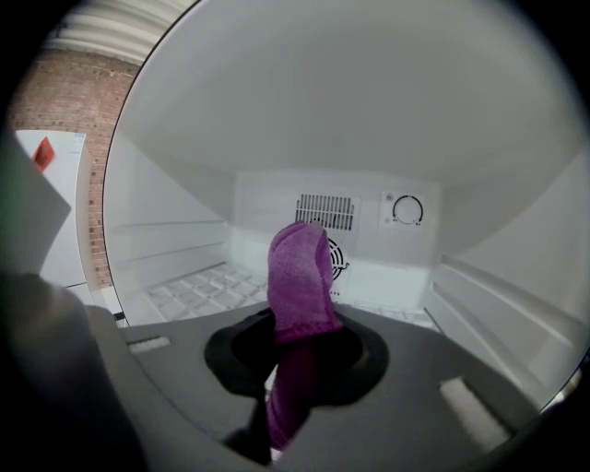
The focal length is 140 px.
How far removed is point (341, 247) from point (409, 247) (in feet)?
0.285

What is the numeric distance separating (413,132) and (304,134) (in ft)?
0.275

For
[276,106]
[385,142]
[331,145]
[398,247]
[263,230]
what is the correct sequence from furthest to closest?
[263,230] > [398,247] > [331,145] > [385,142] > [276,106]

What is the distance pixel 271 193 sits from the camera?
0.214m

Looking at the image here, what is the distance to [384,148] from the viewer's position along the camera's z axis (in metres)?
0.102

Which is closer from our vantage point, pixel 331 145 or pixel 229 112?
pixel 229 112

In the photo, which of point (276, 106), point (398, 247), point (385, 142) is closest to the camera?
point (276, 106)

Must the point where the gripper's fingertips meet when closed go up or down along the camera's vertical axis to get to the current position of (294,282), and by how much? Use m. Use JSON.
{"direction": "up", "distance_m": 0.022}

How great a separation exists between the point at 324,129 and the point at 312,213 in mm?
112

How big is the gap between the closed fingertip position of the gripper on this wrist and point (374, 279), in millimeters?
118

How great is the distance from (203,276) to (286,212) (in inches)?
6.49

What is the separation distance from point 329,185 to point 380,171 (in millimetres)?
66

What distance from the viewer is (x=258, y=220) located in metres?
0.229

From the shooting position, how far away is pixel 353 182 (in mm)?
167

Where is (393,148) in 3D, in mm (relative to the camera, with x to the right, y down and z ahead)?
(81, -75, 98)

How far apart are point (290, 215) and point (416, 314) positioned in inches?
8.63

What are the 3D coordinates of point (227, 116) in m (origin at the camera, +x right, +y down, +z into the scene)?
(-0.055, -0.089, 0.080)

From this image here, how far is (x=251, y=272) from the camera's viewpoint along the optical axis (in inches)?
9.36

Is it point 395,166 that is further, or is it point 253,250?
point 253,250

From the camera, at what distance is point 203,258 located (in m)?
0.202

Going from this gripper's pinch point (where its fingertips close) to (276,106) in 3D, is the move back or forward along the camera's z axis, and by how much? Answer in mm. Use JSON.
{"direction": "back", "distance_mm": 35}

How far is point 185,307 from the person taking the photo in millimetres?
115

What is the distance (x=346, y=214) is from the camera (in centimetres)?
17.5

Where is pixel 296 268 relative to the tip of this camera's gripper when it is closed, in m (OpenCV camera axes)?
(0.005, -0.030, -0.016)

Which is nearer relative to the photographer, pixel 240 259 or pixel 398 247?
pixel 398 247

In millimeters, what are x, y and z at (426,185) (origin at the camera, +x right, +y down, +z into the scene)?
(152, -59, 130)

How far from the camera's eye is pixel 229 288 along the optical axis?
17.3cm
